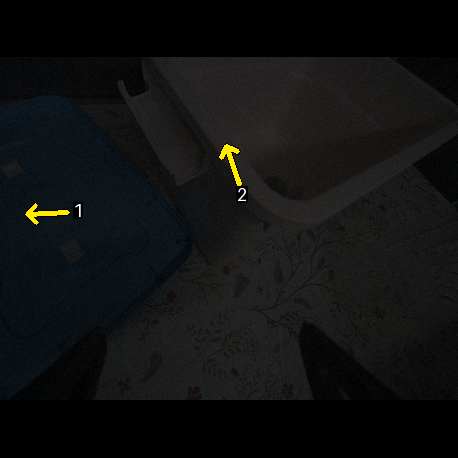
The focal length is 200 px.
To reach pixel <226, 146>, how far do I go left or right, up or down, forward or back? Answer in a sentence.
I'd say 1.5 centimeters to the right, 7.3 centimeters up and 6.1 centimeters forward.
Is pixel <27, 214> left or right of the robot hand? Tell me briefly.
Left for pixel <27, 214>.
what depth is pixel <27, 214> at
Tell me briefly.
It's roughly 23.7 centimeters from the lens.
